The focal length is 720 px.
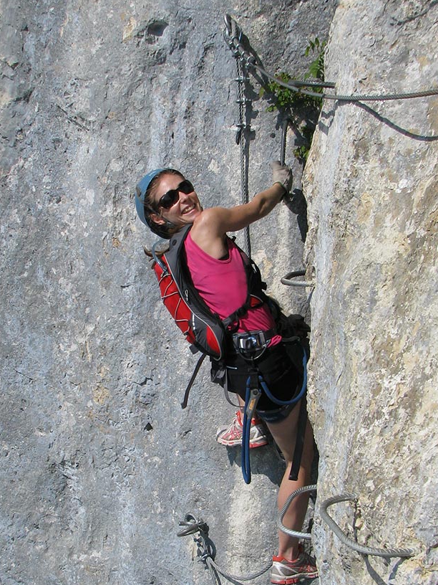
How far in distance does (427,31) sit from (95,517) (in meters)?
3.39

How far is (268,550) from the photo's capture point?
421 cm

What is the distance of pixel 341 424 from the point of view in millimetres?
3273

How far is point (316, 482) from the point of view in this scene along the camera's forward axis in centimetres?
386

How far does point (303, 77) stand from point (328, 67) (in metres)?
0.32

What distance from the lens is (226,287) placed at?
11.5ft

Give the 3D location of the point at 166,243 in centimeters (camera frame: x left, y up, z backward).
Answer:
(28, 26, -384)

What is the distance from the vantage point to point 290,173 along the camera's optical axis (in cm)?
404

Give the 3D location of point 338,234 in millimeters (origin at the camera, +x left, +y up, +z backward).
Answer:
(-561, 272, -3456)

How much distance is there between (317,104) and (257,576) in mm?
2696

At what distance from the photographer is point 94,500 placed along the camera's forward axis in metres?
4.61

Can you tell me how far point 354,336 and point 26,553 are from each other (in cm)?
298

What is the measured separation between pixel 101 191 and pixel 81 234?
1.00 feet

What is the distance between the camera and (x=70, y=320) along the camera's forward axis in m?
4.61

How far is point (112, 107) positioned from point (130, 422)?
1936mm

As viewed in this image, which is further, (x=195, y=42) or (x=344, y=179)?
(x=195, y=42)

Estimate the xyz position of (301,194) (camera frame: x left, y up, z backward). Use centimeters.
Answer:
(-47, 55, -418)

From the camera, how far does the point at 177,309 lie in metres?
3.70

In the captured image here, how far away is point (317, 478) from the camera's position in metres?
3.86

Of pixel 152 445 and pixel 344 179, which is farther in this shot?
pixel 152 445

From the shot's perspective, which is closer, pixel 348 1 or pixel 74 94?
pixel 348 1
